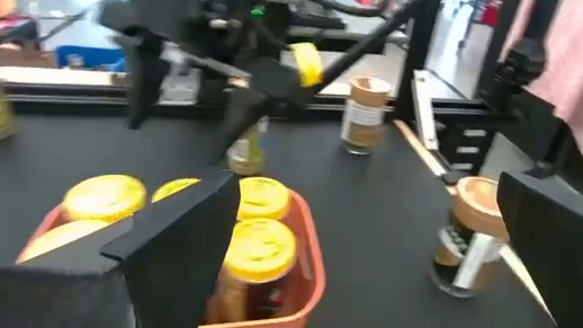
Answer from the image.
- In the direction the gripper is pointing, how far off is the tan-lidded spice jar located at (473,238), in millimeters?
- 184 millimeters.
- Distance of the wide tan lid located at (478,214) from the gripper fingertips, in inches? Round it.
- 10 inches.
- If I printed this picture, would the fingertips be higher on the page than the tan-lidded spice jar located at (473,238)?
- Yes.
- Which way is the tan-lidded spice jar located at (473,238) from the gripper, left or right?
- Right.
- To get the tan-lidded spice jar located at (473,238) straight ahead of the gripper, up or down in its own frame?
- Down.
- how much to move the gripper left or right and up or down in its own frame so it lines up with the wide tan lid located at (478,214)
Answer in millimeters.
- Right by 117 millimeters; down by 127 millimeters.
